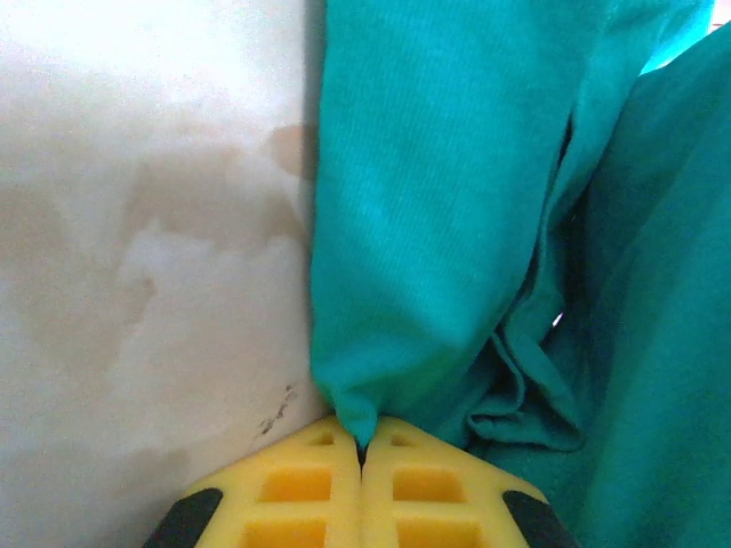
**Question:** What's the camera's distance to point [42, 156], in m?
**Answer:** 0.039 m.

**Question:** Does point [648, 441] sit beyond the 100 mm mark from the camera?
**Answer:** No.

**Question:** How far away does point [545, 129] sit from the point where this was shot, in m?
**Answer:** 0.067 m.

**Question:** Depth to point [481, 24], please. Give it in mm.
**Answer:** 58 mm.

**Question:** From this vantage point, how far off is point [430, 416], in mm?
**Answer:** 94 mm.

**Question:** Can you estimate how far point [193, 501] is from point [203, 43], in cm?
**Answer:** 5.7 cm.

